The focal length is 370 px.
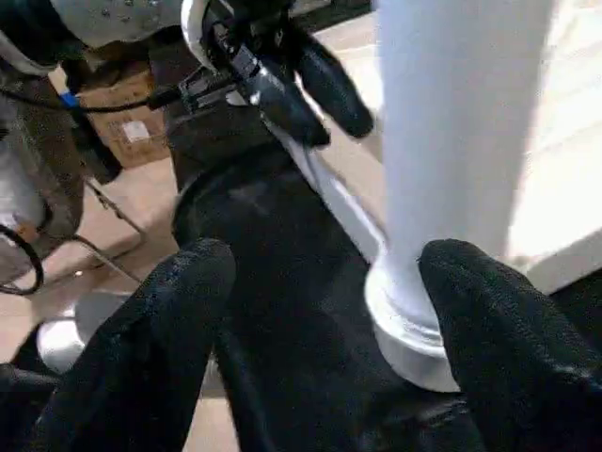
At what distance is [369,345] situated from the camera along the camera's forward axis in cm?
20.8

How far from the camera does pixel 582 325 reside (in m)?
0.192

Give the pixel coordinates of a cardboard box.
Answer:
(132, 132)
